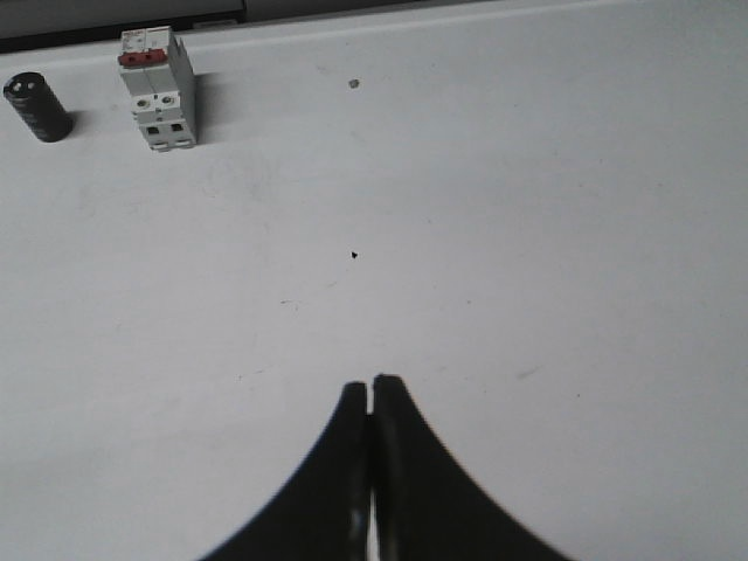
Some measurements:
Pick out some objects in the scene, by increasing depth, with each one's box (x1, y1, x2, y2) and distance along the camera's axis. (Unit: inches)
1. grey circuit breaker: [118, 27, 198, 152]; 15.9 in
2. black cylinder: [4, 72, 74, 143]; 16.6 in

